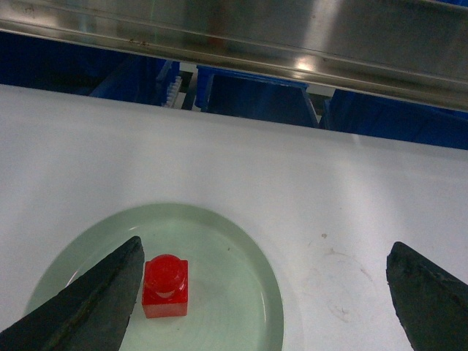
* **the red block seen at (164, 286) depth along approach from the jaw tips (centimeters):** 5.4
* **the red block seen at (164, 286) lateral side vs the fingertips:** left
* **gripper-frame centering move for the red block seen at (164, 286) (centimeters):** left by 5.9 / down by 8.4
